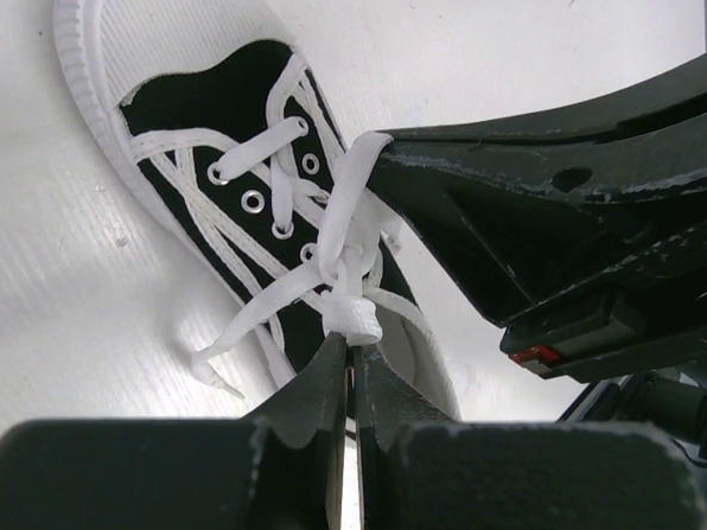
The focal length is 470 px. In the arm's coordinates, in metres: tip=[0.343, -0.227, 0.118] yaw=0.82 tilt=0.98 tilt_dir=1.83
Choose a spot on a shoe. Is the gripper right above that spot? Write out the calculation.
Shoe: at (201, 101)
Going straight down, the gripper lands at: (279, 319)
Error right in the picture: about -0.025 m
Error up in the picture: about 0.083 m
Picture right, in the arm's axes = (cos(yaw), sin(yaw)) = (cos(0.82), sin(0.82)) = (0.682, 0.731)
Picture up, in the arm's axes = (-sin(yaw), cos(yaw)) = (-0.731, 0.682)
Move = error right * picture right + error up * picture up = -0.025 * (0.682, 0.731) + 0.083 * (-0.731, 0.682) = (-0.078, 0.038) m
Target = tip + move = (0.343, -0.227) + (-0.078, 0.038) = (0.265, -0.189) m
Length of the move = sqrt((-0.078)^2 + 0.038^2) = 0.087 m
Lined up (within 0.02 m)? 0.087 >= 0.02, so no
